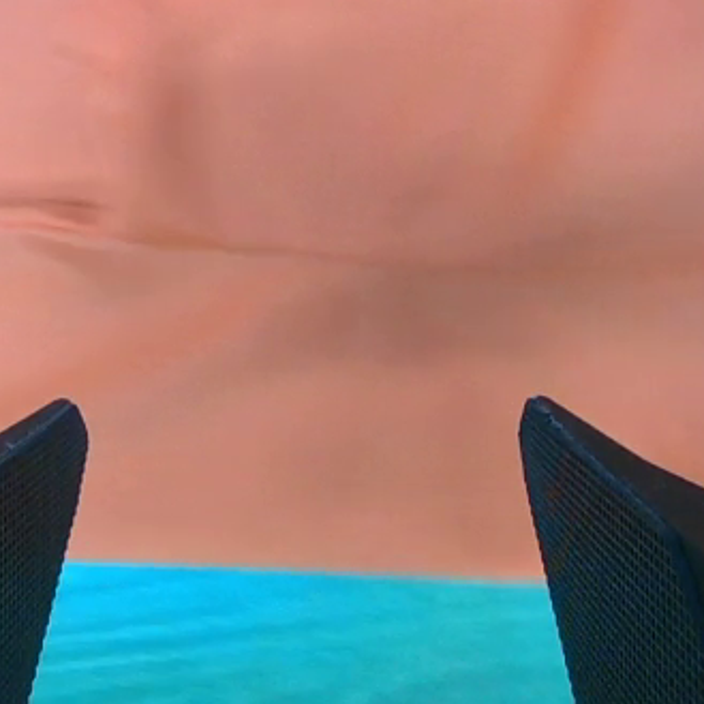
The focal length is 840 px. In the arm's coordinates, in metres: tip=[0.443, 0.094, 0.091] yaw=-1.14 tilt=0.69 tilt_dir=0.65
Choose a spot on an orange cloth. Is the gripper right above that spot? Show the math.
Orange cloth: pixel (289, 129)
Spot straight below the gripper: (358, 324)
Offset right in the image ≈ -0.017 m
Offset up in the image ≈ 0.051 m
Image right, in the arm's axes = (cos(yaw), sin(yaw)) = (cos(-1.14), sin(-1.14)) = (0.418, -0.909)
Image up, in the arm's axes = (-sin(yaw), cos(yaw)) = (0.909, 0.418)
Move = offset right · image right + offset up · image up = -0.017 · (0.418, -0.909) + 0.051 · (0.909, 0.418) = (0.039, 0.037) m
Target = tip + move = (0.443, 0.094) + (0.039, 0.037) = (0.482, 0.131) m
Length of the move = √(0.039² + 0.037²) = 0.054 m
Lined up (within 0.02 m)? 0.054 ≥ 0.02, so no
